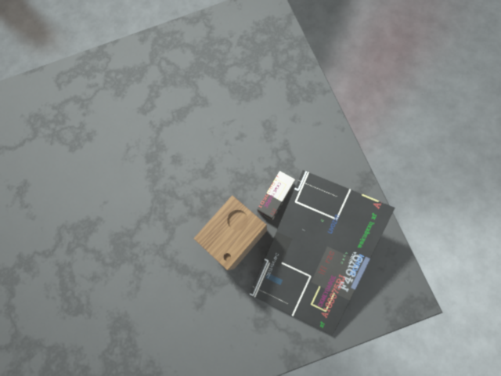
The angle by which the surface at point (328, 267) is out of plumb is 70 deg.
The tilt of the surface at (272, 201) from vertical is 90 deg.
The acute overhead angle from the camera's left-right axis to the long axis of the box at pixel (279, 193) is 59 deg.
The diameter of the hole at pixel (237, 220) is 25 millimeters.
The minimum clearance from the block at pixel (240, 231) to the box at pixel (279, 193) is 11 millimeters.
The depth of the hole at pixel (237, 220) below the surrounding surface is 4 millimeters.
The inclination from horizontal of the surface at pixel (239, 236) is 0 deg.
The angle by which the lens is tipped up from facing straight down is 14 deg.
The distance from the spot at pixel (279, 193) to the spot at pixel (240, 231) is 87 millimeters.
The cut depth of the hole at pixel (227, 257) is 5 millimeters.
